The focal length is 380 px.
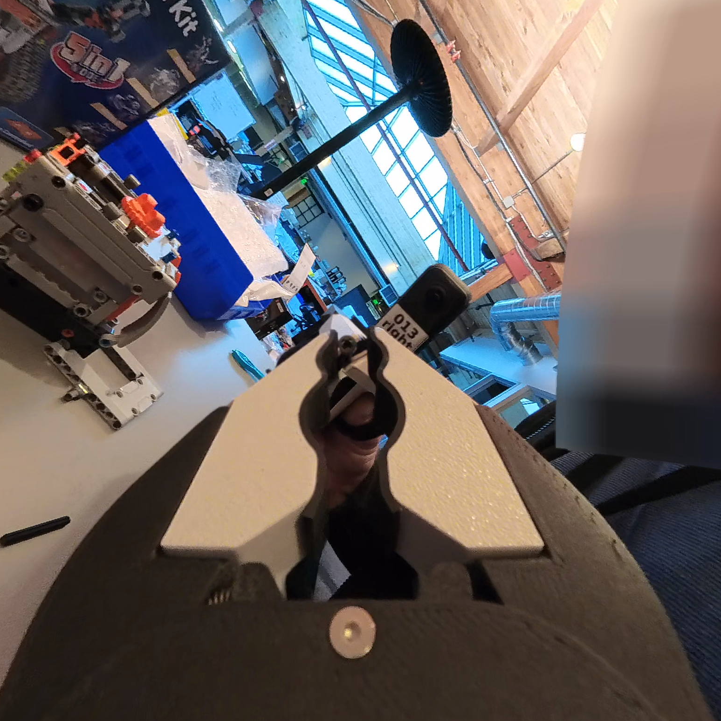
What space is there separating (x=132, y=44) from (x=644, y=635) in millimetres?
489

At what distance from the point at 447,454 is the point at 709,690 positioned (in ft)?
0.528

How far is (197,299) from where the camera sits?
1.628ft

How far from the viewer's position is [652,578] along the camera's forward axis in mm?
181

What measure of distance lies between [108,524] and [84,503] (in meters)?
0.187

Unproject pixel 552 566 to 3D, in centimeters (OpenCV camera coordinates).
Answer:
(3.1, 3.3, 6.0)

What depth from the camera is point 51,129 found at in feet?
1.192

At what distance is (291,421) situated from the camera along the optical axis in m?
0.089

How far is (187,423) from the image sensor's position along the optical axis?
1.134 ft

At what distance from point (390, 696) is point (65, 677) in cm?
4.2

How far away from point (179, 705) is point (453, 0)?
493.1cm

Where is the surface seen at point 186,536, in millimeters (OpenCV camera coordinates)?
(-30, 31, 63)

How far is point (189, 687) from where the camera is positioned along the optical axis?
0.043 meters

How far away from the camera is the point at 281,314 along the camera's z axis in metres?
1.789

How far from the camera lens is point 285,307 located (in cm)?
179.0

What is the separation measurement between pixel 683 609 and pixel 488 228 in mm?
4459

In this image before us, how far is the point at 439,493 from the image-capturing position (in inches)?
2.83

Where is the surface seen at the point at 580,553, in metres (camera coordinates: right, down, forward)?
(0.036, 0.032, 0.062)
